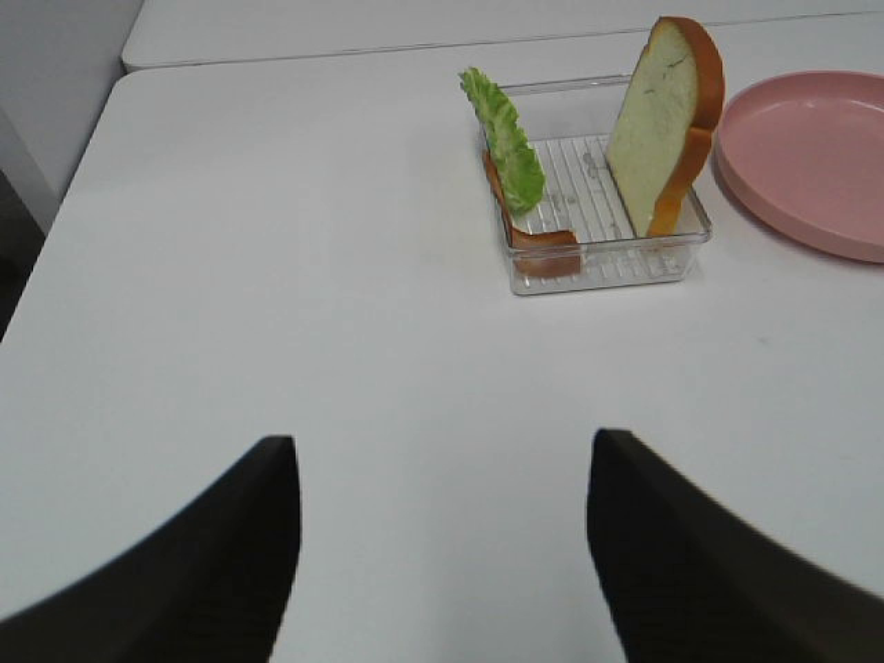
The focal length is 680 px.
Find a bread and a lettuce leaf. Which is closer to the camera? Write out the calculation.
Bread: pixel (670, 111), depth: about 44.5 cm
Lettuce leaf: pixel (517, 162), depth: about 49.7 cm
Comparison: 44.5 < 49.7
Closer: bread
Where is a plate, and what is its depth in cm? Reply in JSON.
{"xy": [799, 144], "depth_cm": 55.9}
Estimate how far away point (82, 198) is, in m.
0.557
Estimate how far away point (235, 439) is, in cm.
40.6
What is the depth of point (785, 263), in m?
0.483
